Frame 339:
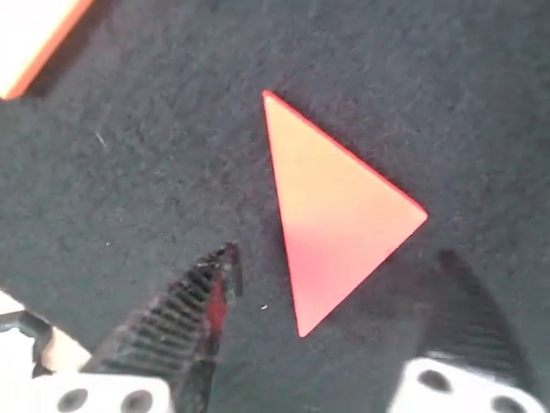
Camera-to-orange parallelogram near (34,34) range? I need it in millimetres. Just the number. 110
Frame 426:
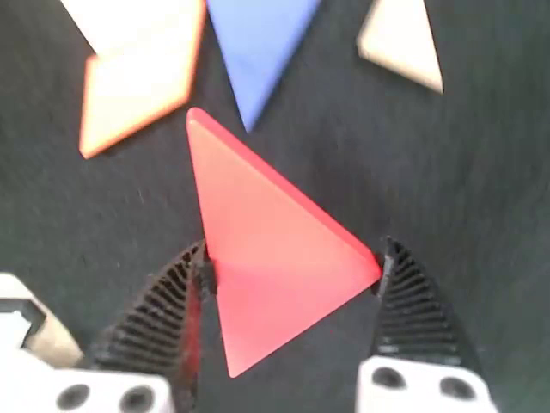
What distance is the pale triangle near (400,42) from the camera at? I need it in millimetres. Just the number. 149
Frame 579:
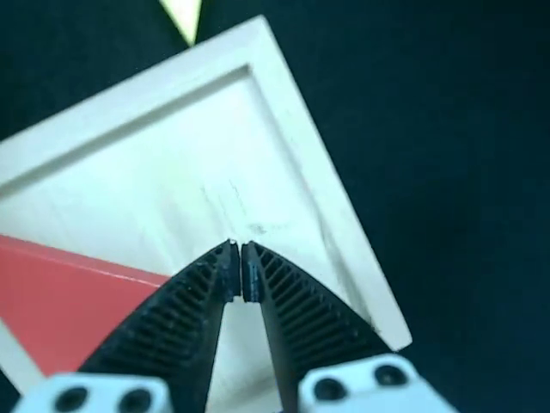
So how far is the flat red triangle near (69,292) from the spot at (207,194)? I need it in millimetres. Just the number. 54
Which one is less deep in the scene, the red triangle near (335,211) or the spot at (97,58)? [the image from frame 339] spot at (97,58)
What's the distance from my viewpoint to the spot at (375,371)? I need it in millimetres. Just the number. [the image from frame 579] 78
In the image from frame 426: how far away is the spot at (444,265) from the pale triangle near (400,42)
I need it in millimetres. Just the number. 111
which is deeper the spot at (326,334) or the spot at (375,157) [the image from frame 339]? spot at (326,334)
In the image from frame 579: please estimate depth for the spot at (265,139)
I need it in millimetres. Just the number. 133
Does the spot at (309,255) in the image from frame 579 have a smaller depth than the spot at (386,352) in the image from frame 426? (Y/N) N.
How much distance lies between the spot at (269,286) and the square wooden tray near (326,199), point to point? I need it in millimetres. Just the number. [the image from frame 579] 44
